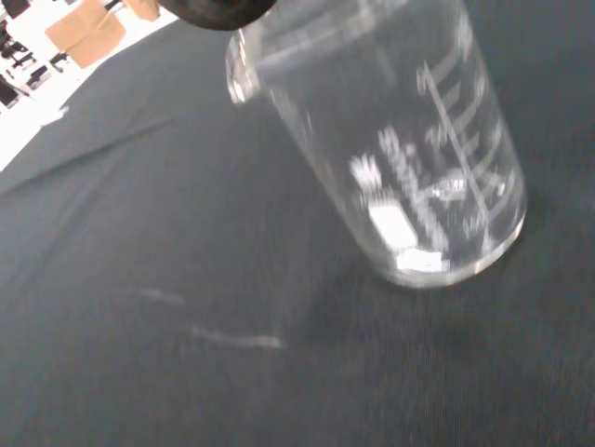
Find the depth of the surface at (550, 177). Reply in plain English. Measured from the camera, the surface at (550, 177) is 0.223 meters away.
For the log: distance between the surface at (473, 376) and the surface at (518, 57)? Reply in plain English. As the crow flies, the surface at (473, 376) to the surface at (518, 57) is 0.188 meters.
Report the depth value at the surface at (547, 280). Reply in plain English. From the lens, the surface at (547, 280) is about 0.190 meters away.
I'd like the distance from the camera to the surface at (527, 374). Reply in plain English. The depth of the surface at (527, 374) is 0.171 meters.
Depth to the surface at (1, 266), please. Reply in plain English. Measured from the camera, the surface at (1, 266) is 0.461 meters away.
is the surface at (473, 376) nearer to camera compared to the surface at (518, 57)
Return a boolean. true
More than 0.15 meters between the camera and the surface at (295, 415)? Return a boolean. true
